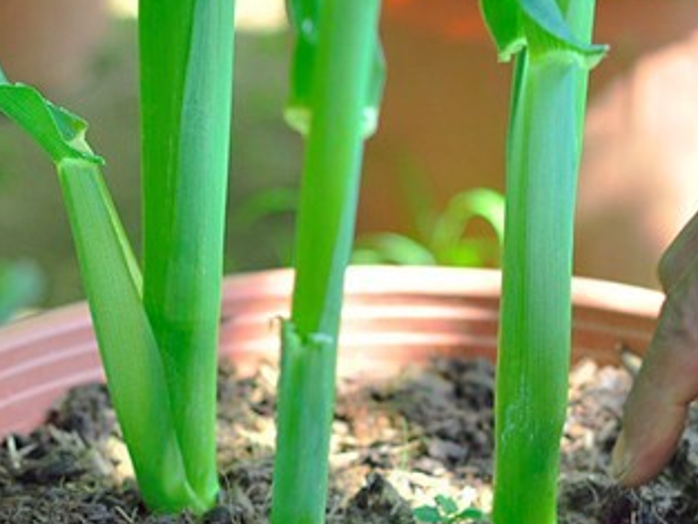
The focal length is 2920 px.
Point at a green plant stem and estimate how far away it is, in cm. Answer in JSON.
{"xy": [125, 337], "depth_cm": 82.3}
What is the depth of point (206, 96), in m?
0.816
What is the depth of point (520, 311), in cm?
82.6
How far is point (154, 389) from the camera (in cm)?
83.4
